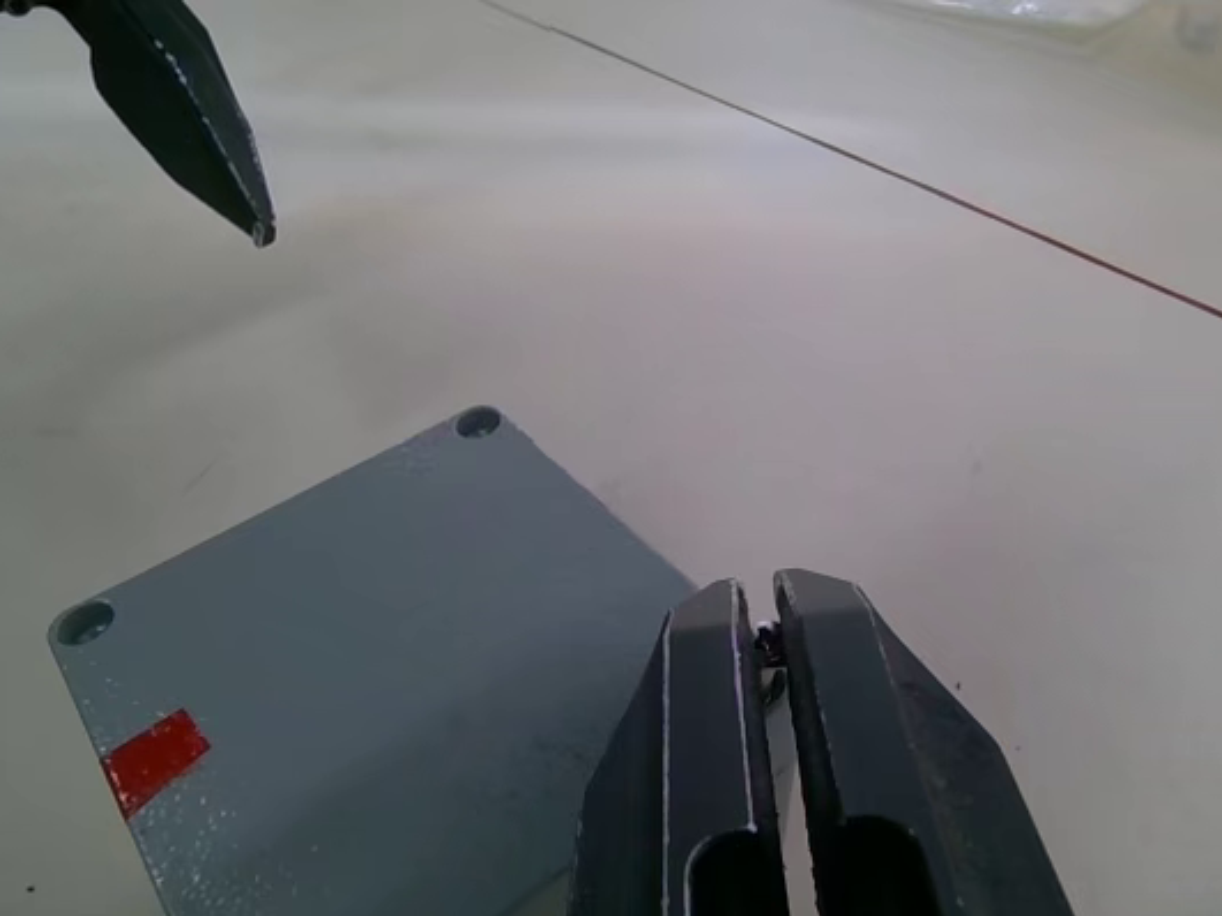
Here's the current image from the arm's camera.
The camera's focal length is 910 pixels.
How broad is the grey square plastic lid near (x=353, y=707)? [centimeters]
Roughly 6.6 centimeters

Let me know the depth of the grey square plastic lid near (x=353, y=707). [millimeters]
Roughly 103 millimeters

